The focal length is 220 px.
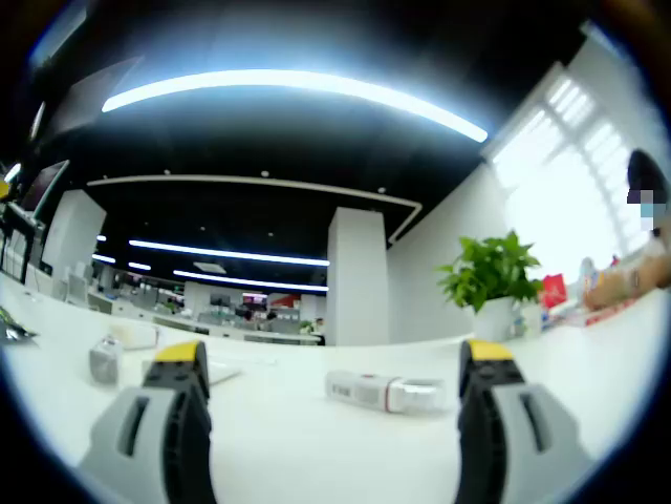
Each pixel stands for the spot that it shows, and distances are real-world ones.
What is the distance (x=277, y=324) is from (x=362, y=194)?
6.002 feet

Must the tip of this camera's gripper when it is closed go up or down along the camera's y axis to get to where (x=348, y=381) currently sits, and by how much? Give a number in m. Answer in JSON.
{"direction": "down", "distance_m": 0.078}

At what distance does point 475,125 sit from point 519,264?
6.502 feet

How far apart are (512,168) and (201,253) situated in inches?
216.42

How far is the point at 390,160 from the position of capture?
89.15 inches

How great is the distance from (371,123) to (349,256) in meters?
1.703

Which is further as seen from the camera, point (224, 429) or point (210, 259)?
point (210, 259)

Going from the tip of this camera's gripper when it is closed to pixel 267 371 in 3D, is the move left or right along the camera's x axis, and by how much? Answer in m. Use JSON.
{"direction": "left", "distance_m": 0.139}

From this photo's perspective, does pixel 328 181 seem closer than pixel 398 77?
No

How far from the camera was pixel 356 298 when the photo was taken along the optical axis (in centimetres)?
275.2

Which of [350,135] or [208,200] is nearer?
[350,135]

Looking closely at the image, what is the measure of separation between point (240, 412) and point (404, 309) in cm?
323.6

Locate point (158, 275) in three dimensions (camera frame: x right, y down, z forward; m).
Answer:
(-4.653, 0.498, 4.444)

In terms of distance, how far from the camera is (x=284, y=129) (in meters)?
1.937

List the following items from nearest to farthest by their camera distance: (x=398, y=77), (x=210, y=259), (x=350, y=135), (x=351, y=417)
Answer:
1. (x=351, y=417)
2. (x=398, y=77)
3. (x=350, y=135)
4. (x=210, y=259)

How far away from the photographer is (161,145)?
1.839 meters

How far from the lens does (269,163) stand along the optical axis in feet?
7.661

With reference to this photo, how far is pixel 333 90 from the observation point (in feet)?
4.894

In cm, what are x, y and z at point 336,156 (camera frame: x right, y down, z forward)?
(-0.4, -109.0, 226.4)

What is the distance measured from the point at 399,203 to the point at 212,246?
358.4 centimetres

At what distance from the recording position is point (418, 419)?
15.9cm

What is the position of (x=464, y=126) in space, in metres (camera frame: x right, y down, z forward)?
(1.279, -1.293, 1.657)

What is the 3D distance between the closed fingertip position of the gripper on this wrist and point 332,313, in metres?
2.628

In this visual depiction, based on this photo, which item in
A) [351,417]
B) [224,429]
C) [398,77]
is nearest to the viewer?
[224,429]

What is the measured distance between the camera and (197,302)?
4496 millimetres

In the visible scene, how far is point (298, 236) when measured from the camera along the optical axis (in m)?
3.699

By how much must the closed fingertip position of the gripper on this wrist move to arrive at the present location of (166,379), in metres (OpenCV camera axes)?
(-0.090, 0.001, -0.060)
